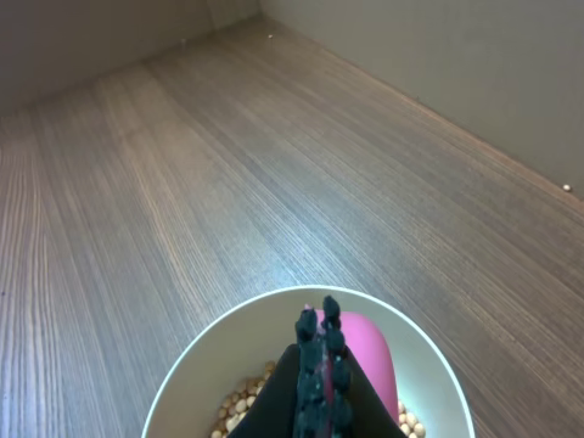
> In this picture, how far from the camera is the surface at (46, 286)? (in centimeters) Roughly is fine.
Somewhere near 44cm.
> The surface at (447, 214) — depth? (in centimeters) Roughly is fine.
About 39cm from the camera.
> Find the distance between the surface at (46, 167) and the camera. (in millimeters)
Roughly 606mm from the viewpoint.
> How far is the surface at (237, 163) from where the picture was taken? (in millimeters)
Its depth is about 517mm.
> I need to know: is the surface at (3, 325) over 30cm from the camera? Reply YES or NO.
YES
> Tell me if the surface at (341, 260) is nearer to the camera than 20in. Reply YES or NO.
YES
